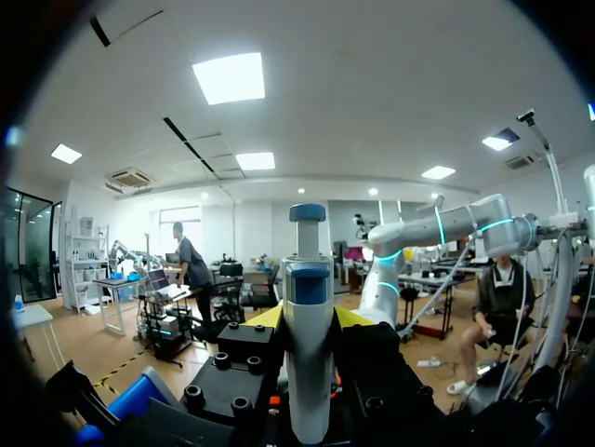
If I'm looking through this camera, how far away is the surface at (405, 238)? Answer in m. About 0.557 m from the camera.
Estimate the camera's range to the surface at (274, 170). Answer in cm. About 357.0 cm from the camera.
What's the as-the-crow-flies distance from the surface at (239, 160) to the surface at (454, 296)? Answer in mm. ~4819 mm
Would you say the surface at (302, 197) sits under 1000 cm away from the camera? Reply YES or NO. YES
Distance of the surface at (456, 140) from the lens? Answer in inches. Around 83.7 in.
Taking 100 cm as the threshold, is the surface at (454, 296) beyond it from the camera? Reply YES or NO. YES
